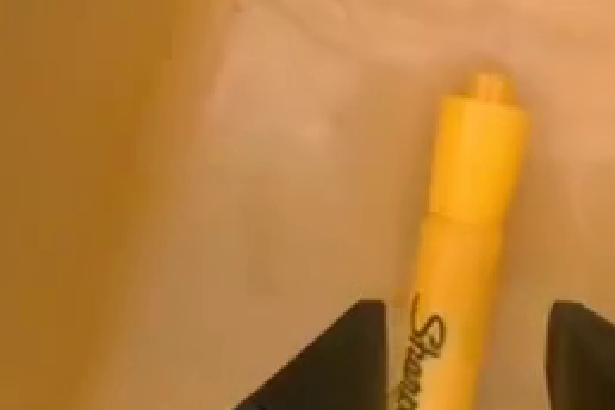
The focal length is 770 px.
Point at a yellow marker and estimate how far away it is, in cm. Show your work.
Location: (482, 125)
Edges: (404, 357), (477, 370)
Size in the image = √((477 − 404)² + (370 − 357)²) = 74 px
Actual size ≈ 1.5 cm
Depth = focal length × actual size / size in the image = 770 × 1.5 / 74 = 15.6 cm
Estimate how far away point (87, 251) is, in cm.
15.4
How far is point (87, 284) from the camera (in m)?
0.158
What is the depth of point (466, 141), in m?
0.149
